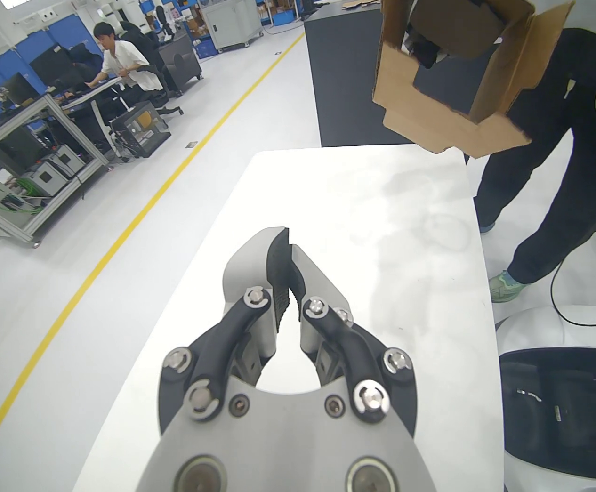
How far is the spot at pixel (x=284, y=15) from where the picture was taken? 4491mm.
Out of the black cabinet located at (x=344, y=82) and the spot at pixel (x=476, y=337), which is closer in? The spot at pixel (x=476, y=337).
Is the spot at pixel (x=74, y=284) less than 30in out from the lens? No.
